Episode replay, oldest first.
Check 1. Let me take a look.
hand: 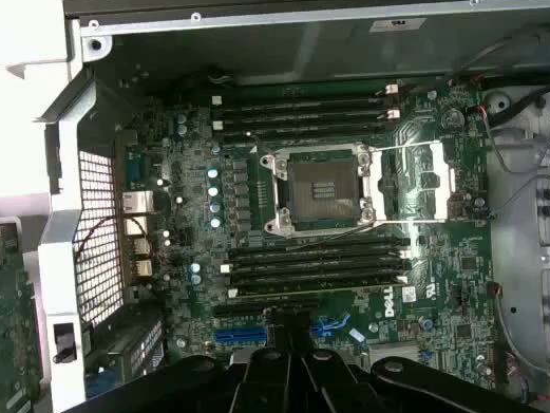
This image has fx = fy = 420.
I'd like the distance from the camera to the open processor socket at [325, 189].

351 mm

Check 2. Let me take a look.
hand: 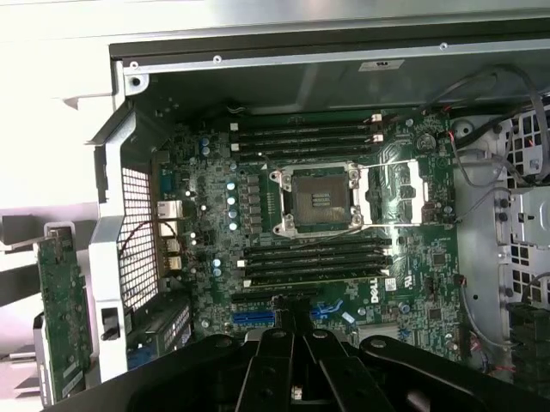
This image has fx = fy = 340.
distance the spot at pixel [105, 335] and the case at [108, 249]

52 mm

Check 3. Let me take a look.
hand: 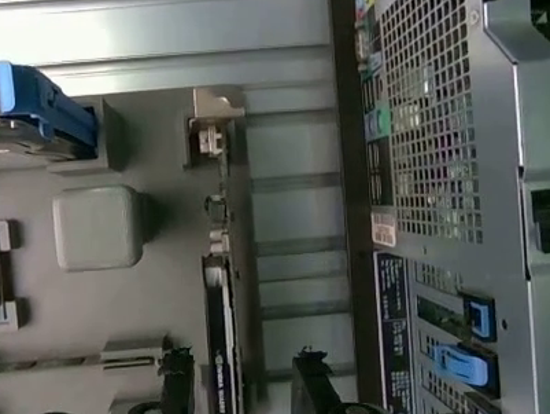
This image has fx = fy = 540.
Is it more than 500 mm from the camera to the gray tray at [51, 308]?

no

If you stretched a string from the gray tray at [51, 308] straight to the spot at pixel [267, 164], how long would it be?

159 mm

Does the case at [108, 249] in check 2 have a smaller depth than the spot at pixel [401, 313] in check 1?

yes

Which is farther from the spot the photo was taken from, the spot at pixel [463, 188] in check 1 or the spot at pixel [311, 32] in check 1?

the spot at pixel [463, 188] in check 1

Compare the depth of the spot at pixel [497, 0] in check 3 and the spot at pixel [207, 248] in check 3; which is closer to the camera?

the spot at pixel [497, 0] in check 3

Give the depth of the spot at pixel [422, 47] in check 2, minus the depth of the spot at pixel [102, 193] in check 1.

-81 mm

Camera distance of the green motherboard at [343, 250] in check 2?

350 mm

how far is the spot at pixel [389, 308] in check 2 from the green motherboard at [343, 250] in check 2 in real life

80 mm

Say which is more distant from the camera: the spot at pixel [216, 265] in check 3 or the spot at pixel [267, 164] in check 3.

the spot at pixel [267, 164] in check 3

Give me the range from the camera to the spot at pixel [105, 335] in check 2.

202 mm

